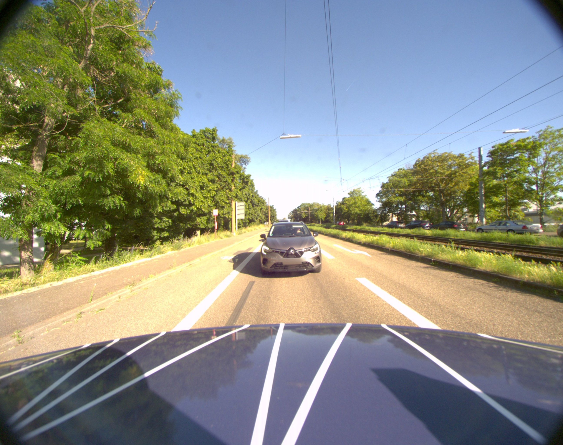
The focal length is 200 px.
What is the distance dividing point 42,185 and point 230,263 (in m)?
6.40

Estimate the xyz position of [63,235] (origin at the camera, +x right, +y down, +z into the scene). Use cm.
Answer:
(-685, 34, 618)

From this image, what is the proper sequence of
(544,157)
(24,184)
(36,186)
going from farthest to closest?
(544,157) > (36,186) > (24,184)

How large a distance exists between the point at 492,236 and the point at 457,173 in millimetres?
23013

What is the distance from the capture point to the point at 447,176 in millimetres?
30268

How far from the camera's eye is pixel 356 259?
27.6ft

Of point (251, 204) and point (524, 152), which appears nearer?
point (524, 152)

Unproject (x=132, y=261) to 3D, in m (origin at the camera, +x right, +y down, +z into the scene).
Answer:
(-6.77, 1.68, 8.90)

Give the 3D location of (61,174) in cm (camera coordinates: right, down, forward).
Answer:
(-651, -146, 582)

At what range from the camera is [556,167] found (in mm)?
22011

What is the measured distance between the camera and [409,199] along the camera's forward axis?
4644 centimetres

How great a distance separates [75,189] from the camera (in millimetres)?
6000

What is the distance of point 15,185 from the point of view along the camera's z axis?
16.5 feet

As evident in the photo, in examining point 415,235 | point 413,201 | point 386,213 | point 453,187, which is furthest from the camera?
point 386,213

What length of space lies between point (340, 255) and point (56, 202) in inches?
414

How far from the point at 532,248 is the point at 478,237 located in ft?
11.4

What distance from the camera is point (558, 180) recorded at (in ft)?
73.7

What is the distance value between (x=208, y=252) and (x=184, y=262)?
3.07m

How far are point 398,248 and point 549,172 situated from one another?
94.8 ft

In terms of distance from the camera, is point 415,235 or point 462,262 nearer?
point 462,262

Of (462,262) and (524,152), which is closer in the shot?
(462,262)

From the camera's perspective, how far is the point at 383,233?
25.0m

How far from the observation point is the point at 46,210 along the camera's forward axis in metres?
5.73
